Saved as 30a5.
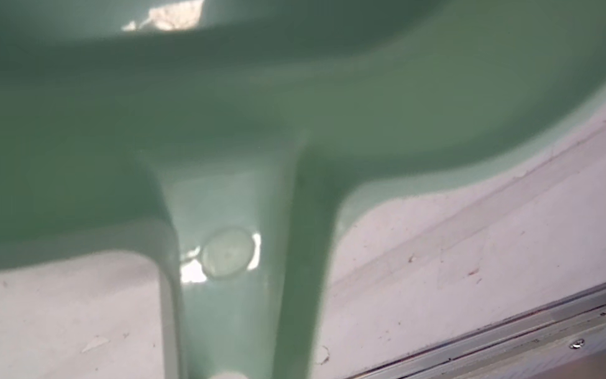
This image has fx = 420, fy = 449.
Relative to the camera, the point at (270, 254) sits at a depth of 7.9 cm.
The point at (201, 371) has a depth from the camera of 8.3 cm.
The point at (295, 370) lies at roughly 8.6 cm from the camera.
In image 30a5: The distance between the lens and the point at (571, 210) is 19.6 cm.
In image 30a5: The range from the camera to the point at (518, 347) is 33.2 cm.
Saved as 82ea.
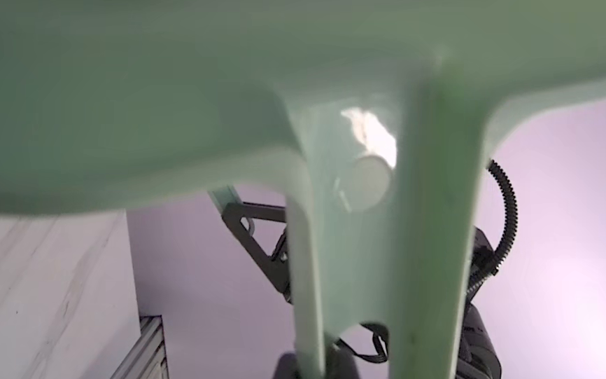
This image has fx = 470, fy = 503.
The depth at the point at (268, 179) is 6.2 cm.
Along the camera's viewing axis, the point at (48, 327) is 57.9 cm out.
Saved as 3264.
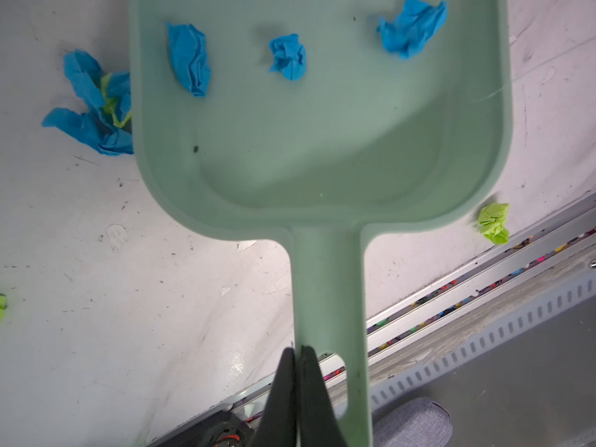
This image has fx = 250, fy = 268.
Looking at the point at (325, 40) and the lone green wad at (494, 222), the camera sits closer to the point at (325, 40).
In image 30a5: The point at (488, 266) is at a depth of 20.3 cm.
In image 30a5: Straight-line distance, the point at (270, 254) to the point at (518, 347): 30.3 cm.
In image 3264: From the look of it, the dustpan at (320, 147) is 12.9 cm from the camera.
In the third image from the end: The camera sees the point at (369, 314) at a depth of 18.8 cm.
